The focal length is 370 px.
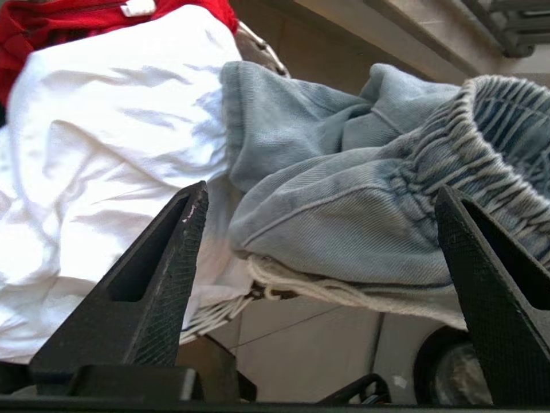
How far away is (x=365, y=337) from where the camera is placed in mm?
1573

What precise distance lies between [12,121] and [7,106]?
1.2cm

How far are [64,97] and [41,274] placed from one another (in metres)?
0.136

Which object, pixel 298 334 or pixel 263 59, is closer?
pixel 263 59

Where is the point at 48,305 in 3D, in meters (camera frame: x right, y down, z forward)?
(-0.192, 0.084, 0.322)

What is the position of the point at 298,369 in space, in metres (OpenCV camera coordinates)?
(0.083, 0.564, 1.280)

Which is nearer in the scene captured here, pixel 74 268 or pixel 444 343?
pixel 74 268

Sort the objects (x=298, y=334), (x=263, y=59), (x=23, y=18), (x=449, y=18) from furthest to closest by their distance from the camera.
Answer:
(x=298, y=334) → (x=449, y=18) → (x=263, y=59) → (x=23, y=18)

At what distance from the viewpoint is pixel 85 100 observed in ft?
0.855

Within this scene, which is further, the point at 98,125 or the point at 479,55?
the point at 479,55

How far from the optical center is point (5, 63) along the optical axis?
10.27 inches

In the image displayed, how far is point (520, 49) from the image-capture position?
104.3 cm

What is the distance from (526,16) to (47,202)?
113.7cm

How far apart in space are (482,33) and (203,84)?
100.4 centimetres

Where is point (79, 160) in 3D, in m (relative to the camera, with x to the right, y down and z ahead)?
(-0.140, -0.033, 0.273)

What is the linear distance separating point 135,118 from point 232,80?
7.9 centimetres

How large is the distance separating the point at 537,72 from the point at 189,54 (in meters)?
1.154

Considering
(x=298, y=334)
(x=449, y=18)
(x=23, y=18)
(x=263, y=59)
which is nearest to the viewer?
(x=23, y=18)

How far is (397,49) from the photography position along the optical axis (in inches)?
41.12

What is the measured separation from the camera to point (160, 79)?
0.276 m

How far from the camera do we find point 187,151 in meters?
0.297

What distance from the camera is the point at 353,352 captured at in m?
1.539

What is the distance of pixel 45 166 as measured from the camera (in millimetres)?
268
